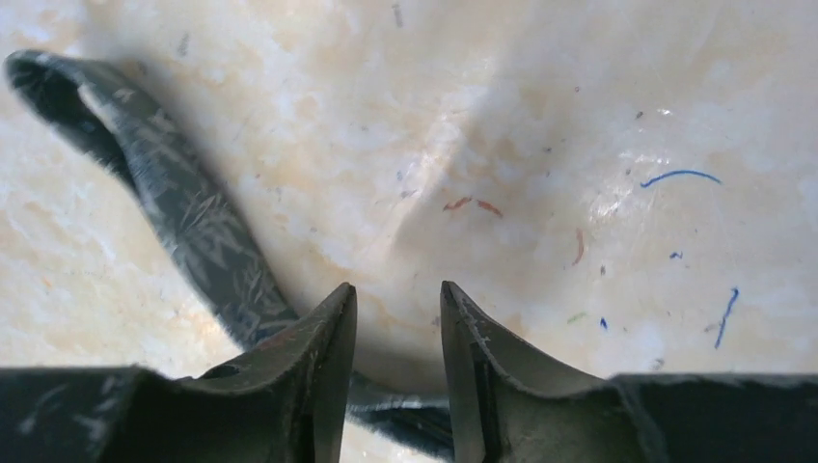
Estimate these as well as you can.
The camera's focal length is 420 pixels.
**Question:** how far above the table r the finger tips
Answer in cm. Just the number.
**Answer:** 2.5

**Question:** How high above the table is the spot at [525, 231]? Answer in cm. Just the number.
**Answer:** 0.0

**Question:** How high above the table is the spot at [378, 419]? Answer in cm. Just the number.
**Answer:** 2.2

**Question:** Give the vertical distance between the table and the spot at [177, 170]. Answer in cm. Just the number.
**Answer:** 1.7

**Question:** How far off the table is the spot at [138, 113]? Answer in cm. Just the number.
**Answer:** 1.7

